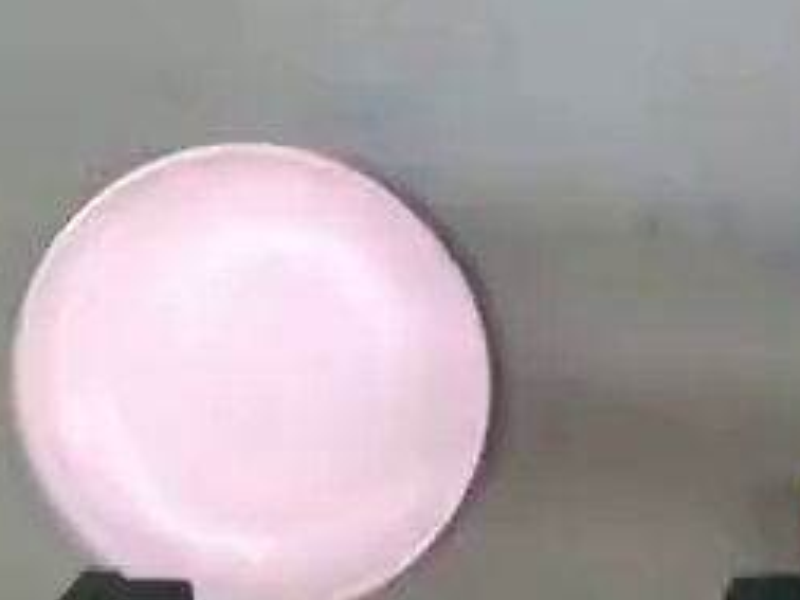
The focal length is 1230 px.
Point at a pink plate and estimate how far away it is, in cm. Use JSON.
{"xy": [252, 341], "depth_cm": 52.1}
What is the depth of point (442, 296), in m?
0.500
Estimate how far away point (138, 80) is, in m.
0.517
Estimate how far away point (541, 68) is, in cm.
50.4
